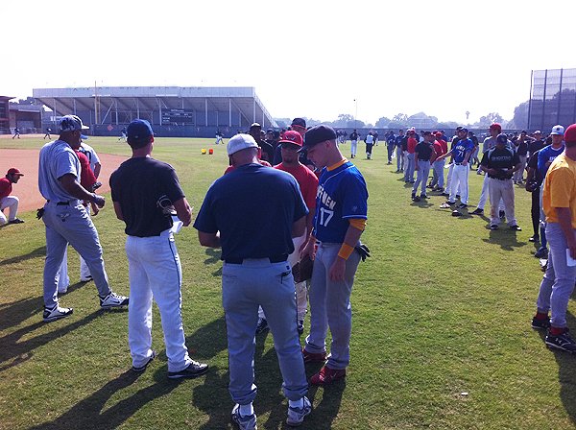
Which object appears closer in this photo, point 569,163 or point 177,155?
point 569,163

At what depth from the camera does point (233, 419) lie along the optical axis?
11.4 ft

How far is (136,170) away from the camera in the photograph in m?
3.85

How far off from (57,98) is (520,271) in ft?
294

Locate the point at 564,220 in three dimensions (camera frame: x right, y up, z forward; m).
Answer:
(3.01, -0.06, 4.33)

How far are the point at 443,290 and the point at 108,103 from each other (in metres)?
84.3

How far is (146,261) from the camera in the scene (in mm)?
3979

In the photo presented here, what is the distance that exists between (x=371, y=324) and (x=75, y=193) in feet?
13.6

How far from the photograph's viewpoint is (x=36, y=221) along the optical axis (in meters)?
11.0

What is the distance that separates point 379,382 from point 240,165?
2.62m

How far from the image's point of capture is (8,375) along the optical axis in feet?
13.8

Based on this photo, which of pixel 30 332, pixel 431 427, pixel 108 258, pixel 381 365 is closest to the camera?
pixel 431 427

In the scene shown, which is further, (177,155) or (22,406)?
(177,155)

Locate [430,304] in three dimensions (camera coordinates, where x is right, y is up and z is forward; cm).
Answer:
(210, -132, 583)

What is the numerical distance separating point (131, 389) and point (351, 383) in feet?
7.31

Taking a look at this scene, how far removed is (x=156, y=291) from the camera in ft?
13.4

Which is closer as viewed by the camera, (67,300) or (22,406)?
(22,406)

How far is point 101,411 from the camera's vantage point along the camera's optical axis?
3.66m

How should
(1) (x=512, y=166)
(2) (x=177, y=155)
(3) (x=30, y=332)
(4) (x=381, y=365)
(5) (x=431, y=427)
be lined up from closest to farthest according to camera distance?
1. (5) (x=431, y=427)
2. (4) (x=381, y=365)
3. (3) (x=30, y=332)
4. (1) (x=512, y=166)
5. (2) (x=177, y=155)

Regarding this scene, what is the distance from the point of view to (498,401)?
148 inches

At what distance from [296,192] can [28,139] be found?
60.5m

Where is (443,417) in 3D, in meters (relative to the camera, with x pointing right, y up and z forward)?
(1.39, -1.81, 3.55)

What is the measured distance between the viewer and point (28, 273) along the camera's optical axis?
7.18 meters
